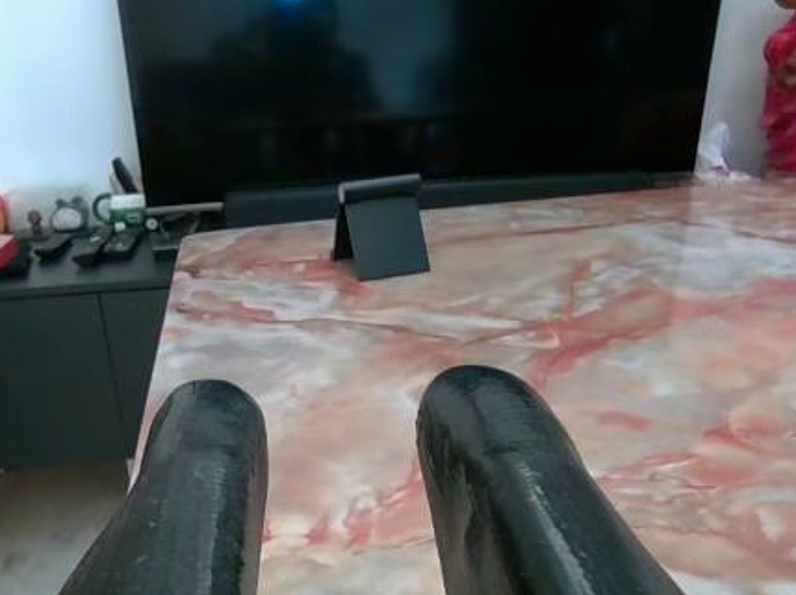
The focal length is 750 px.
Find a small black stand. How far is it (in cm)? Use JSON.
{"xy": [379, 232], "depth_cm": 63.9}
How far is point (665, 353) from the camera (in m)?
0.459
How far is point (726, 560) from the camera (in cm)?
28.6
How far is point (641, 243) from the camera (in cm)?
67.2
